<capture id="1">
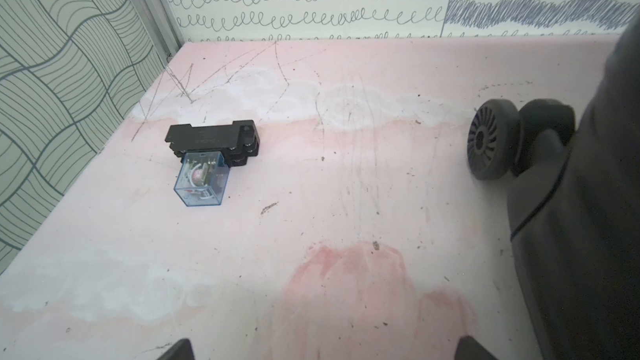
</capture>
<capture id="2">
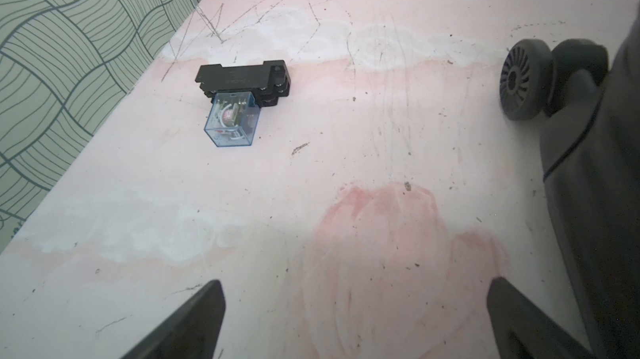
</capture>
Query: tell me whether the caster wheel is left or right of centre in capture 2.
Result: right
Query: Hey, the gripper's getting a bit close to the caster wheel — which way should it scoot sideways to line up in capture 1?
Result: right
